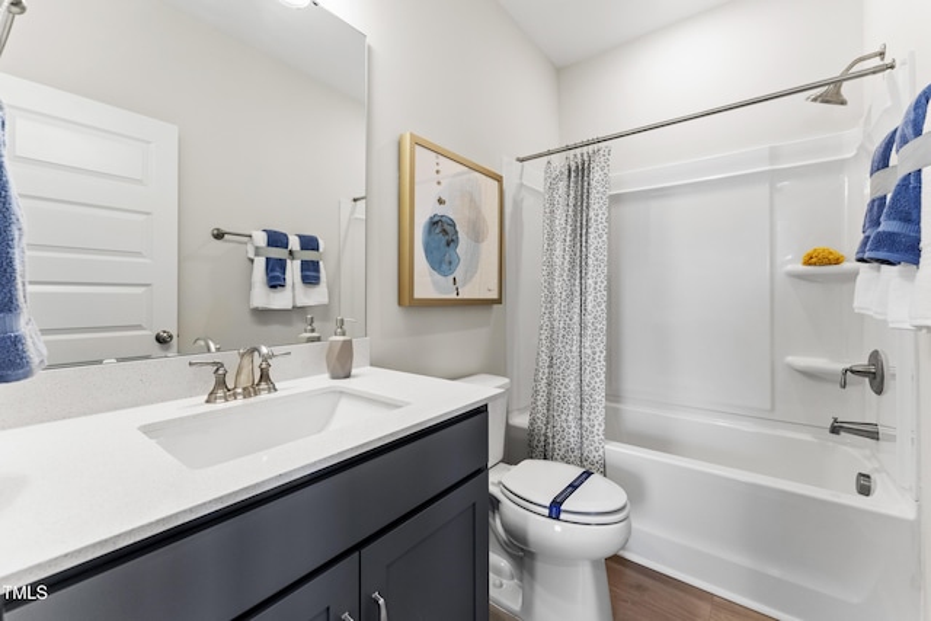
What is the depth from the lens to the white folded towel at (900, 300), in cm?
82.9
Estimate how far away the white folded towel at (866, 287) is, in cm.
102.7
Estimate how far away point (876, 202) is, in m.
0.94
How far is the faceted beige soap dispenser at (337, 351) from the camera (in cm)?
118.8
